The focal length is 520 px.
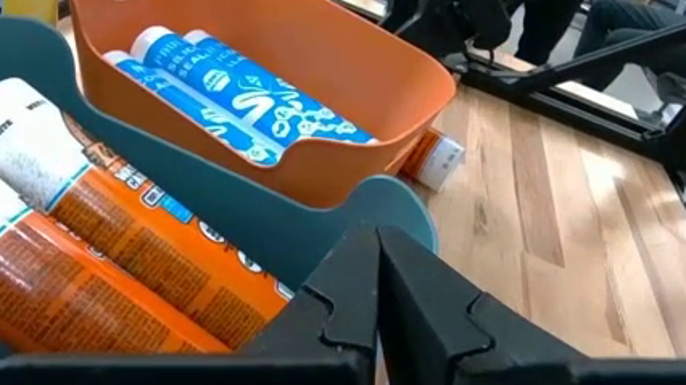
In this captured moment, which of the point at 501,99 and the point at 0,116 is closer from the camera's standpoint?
the point at 0,116

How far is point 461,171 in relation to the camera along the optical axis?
0.568 m

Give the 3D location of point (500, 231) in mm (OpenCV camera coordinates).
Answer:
(151, 37, 506)

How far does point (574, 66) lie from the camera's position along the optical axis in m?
0.715

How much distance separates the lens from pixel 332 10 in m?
0.476

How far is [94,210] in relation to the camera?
23.7cm

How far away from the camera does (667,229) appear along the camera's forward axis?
61.5 cm

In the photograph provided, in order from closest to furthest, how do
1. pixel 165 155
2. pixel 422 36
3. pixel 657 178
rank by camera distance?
pixel 165 155, pixel 422 36, pixel 657 178

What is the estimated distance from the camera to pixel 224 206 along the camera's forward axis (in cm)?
31.7

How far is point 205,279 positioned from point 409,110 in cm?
27.3

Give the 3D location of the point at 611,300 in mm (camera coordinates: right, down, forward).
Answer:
(243, 97, 479)

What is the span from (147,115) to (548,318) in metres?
0.347

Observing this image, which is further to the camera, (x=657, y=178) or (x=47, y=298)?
(x=657, y=178)

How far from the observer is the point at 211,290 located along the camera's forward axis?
0.244m

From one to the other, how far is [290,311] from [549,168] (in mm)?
628

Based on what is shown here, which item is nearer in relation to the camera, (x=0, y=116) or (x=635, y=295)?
(x=0, y=116)

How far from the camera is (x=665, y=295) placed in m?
0.514

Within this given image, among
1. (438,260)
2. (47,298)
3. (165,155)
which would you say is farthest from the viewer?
(165,155)

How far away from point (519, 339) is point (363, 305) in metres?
0.020

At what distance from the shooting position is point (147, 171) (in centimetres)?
31.5

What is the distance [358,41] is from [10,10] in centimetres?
27.5

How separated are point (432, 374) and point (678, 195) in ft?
2.519

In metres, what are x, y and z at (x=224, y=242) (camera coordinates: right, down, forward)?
(-0.060, 0.025, 0.265)
